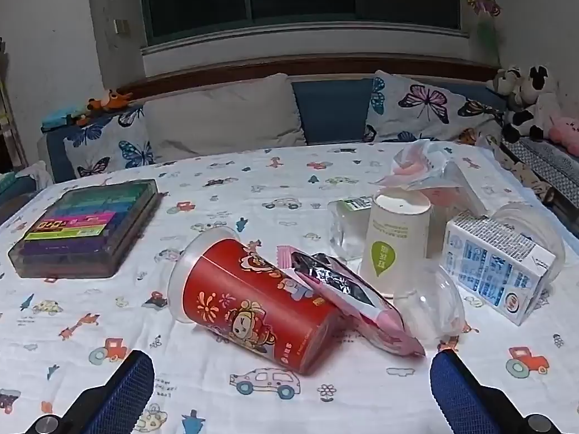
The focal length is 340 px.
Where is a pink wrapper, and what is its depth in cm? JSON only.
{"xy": [346, 307], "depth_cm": 23.7}
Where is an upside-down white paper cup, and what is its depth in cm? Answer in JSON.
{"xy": [396, 240], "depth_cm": 28.1}
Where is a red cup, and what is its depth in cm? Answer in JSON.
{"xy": [257, 304], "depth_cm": 23.6}
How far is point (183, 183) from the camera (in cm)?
58.3
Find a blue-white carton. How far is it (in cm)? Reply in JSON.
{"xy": [496, 262], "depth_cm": 26.3}
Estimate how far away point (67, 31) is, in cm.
113.2
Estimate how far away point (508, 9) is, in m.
1.157
